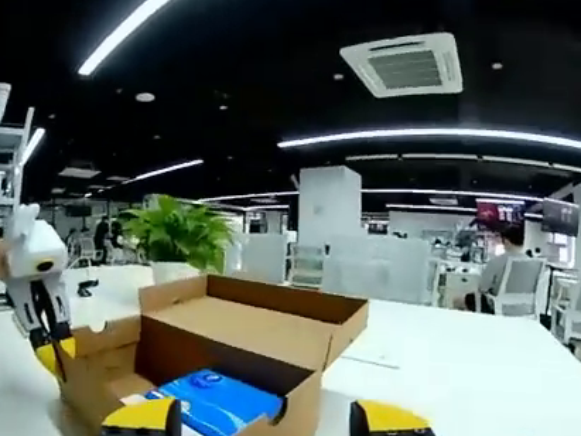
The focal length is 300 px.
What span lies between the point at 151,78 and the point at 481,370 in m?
2.56

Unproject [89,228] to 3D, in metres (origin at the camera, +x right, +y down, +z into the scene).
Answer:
(-3.080, 0.053, 3.866)

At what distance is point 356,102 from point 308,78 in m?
0.59

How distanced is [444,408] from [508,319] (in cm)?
58.7

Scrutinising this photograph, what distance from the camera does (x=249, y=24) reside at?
171.9cm

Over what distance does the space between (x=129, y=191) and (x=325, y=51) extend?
3.32 m

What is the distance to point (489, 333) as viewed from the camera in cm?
60.9

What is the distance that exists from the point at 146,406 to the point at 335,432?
0.33 meters

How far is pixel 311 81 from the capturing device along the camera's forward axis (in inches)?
93.11

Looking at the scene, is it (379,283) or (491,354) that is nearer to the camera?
(491,354)

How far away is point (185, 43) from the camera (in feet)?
5.82

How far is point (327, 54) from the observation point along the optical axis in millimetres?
2064

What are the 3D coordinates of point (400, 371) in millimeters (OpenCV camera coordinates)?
(232, 296, 514)

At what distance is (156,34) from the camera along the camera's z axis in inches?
63.88

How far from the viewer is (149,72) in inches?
77.00

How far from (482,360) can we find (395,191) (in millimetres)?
4344

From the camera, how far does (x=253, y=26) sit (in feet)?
5.71

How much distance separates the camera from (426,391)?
0.38 m

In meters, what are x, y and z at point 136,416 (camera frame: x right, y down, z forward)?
(-0.049, 0.063, 0.070)
